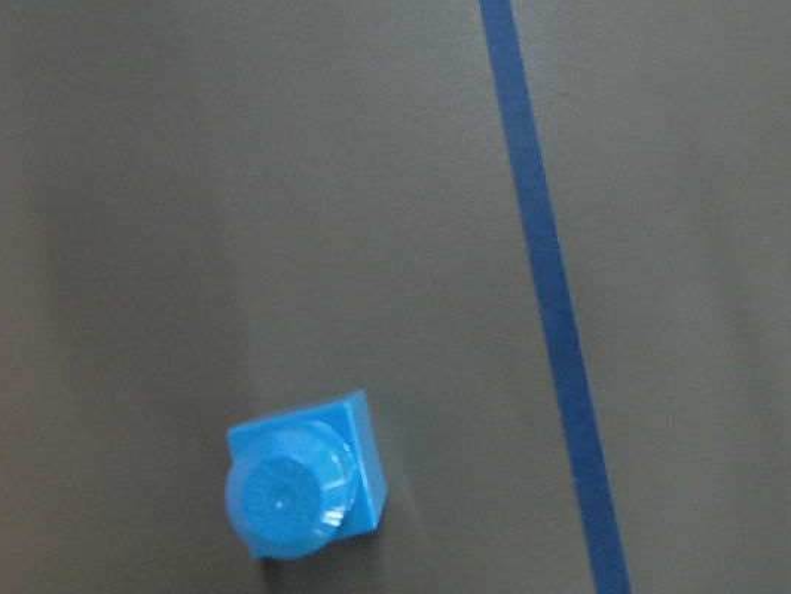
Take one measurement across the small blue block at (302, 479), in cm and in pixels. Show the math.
Real span ≈ 3.2 cm
Edges: (285, 413), (321, 546)
Apparent span = sqrt((321 - 285)^2 + (546 - 413)^2) = 138 px
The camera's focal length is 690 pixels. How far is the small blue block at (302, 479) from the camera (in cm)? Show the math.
Distance from the camera = focal length * real span / apparent span = 690 * 3.2 / 138 = 16.0 cm
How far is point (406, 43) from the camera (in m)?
0.223
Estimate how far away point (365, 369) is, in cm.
20.8
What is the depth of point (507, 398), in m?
0.205
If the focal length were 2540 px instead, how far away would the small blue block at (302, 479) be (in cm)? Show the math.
Distance from the camera = focal length * real span / apparent span = 2540 * 3.2 / 138 = 58.9 cm
